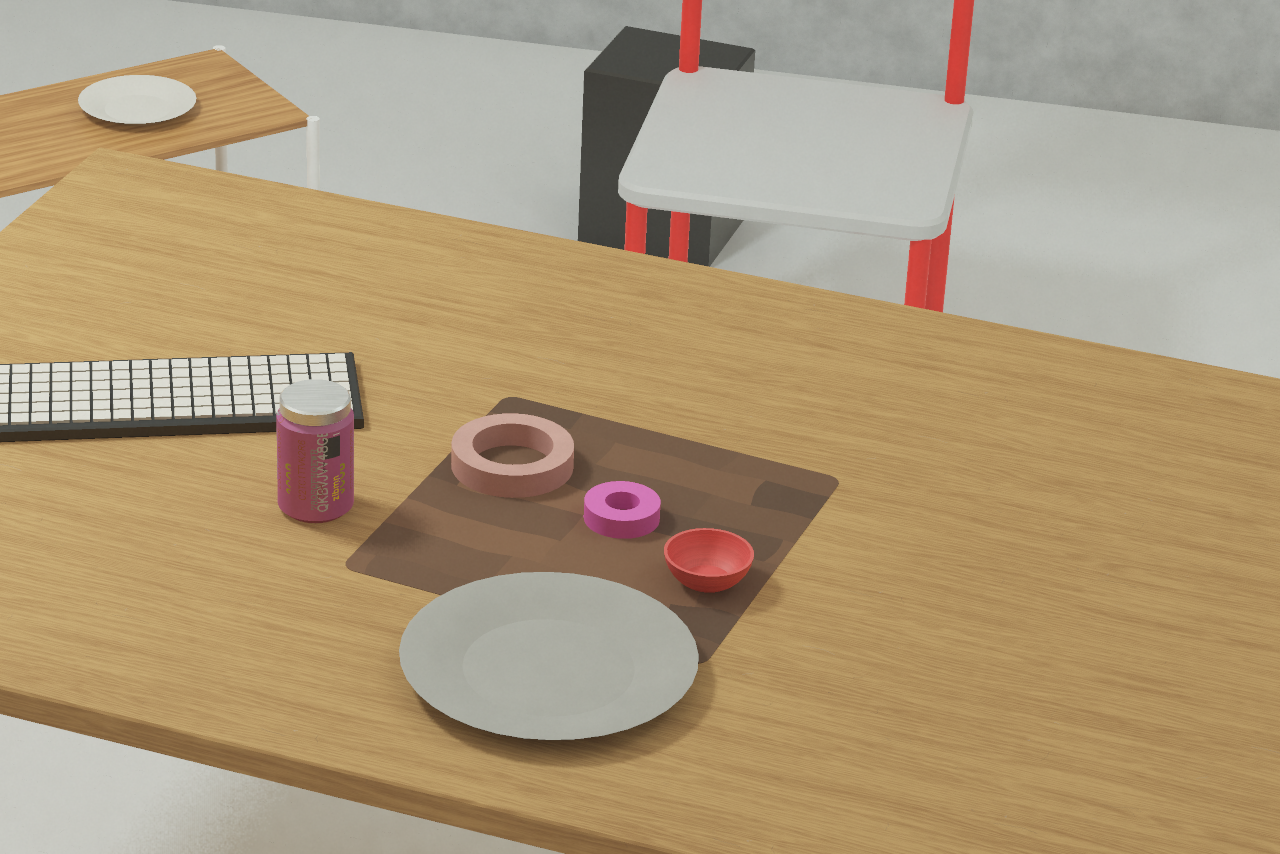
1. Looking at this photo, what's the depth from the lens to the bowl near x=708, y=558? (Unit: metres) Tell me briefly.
Looks like 2.97 meters.
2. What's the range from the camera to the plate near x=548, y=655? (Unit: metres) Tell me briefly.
Roughly 2.84 meters.
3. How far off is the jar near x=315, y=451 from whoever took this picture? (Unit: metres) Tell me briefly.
Roughly 2.97 meters from the viewpoint.
